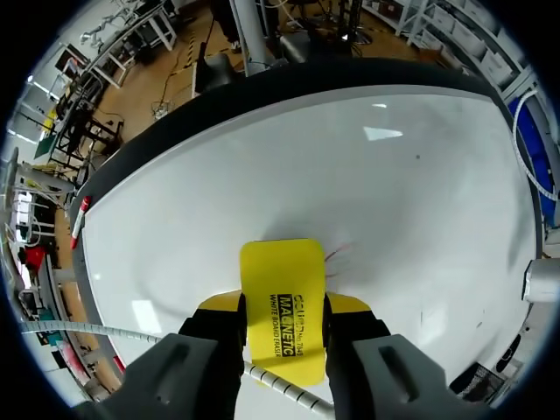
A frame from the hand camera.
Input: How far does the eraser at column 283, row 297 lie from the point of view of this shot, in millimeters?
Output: 90 mm
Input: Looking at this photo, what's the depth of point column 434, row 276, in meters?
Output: 0.124 m
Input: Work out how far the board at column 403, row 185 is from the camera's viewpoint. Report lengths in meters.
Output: 0.137 m
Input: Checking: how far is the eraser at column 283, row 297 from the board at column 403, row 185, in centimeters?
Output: 13.5 cm
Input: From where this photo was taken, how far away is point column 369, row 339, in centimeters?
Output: 5.5 cm
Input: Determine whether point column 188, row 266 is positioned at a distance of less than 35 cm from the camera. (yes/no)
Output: yes
